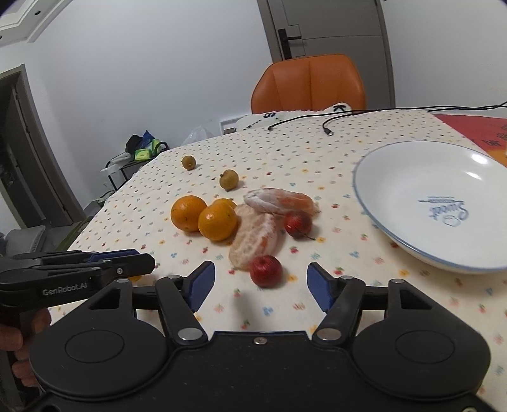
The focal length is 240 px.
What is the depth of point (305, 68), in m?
0.857
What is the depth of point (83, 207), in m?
2.337
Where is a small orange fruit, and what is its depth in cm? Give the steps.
Position in the image: (185, 210)
Edge pixels: (180, 229), (193, 195)
Apparent size = sqrt((193 - 180)^2 + (229 - 195)^2) = 36 px
Actual size: about 4.0 cm
Distance from the camera = focal length * actual size / apparent size = 240 * 4.0 / 36 = 26.7 cm
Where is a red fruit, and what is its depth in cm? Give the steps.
Position in the image: (266, 269)
Edge pixels: (249, 271), (282, 271)
Apparent size = 282 - 249 = 33 px
Actual size: about 2.5 cm
Distance from the camera = focal length * actual size / apparent size = 240 * 2.5 / 33 = 18.2 cm
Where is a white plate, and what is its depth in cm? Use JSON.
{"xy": [435, 196], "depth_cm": 20.5}
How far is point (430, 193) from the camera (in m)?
0.211
